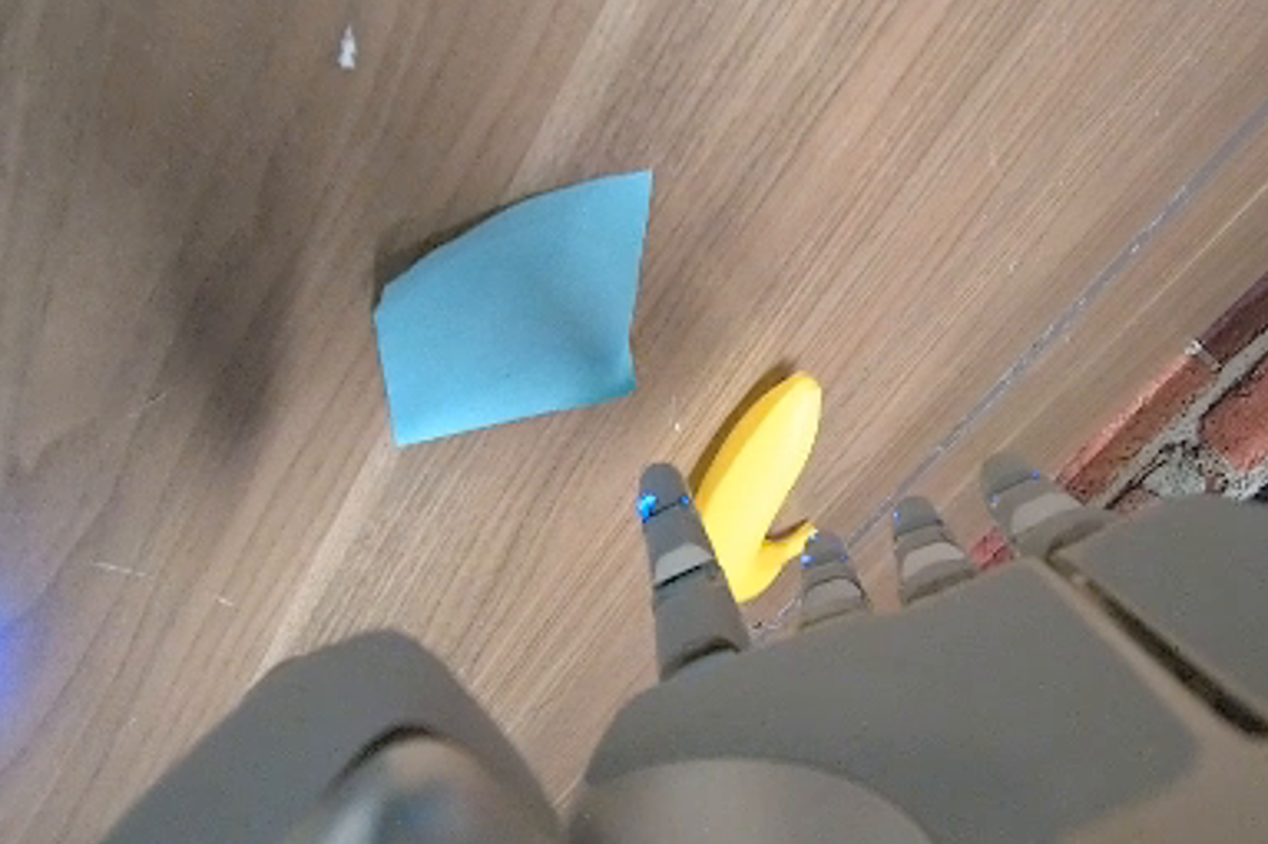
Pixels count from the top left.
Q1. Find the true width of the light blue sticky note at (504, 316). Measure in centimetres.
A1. 7.4

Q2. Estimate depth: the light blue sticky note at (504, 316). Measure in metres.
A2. 0.209

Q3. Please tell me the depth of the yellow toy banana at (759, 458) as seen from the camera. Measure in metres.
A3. 0.315

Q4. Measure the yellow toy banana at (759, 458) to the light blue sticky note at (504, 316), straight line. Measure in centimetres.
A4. 13.7

